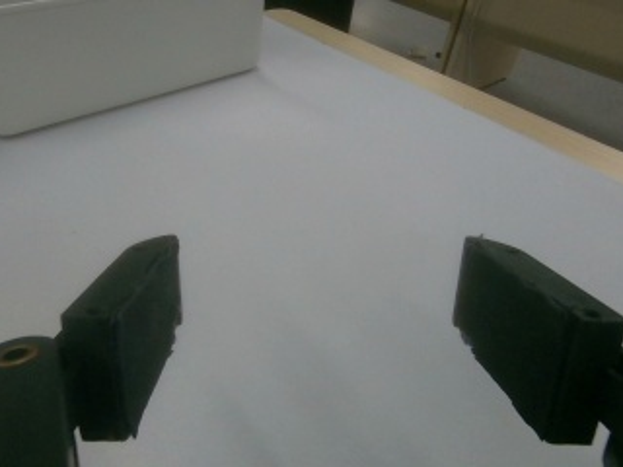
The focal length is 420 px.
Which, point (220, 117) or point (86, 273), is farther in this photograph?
point (220, 117)

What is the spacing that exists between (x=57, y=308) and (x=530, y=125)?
450mm

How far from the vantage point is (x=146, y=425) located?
177 mm

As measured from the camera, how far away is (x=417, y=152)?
35.2 cm

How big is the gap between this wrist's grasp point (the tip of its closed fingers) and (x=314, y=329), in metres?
0.117

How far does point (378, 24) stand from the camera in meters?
2.646

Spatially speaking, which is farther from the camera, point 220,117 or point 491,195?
point 220,117

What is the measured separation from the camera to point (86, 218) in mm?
262

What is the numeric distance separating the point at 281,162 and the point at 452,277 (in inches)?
5.91

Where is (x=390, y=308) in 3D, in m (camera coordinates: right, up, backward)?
(0.043, -0.041, -0.236)

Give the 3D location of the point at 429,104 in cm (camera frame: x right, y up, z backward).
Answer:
(11.3, 12.5, -41.7)

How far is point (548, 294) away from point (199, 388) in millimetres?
161

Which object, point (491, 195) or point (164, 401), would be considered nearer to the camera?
point (164, 401)

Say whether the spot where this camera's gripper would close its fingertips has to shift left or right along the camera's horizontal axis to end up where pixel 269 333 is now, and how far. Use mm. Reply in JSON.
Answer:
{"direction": "left", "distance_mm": 22}

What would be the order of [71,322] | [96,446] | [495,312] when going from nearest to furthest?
1. [71,322]
2. [495,312]
3. [96,446]

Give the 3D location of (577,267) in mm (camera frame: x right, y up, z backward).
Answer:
(162, -21, -271)

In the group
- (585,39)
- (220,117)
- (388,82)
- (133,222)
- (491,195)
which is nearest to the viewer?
(133,222)

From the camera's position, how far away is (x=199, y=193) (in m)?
0.290

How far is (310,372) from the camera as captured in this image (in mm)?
203

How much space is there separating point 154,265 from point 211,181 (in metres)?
0.228

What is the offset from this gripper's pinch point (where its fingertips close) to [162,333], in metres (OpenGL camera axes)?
(-0.030, -0.014, 0.030)

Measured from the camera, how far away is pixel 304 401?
0.634 feet

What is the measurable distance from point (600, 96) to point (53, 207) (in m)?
2.503

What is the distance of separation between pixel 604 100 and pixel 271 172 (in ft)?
7.678

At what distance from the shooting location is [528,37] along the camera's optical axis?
5.101ft

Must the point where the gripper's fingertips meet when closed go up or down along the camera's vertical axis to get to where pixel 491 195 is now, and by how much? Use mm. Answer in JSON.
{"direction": "up", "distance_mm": 34}

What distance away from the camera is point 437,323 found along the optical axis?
0.759 feet
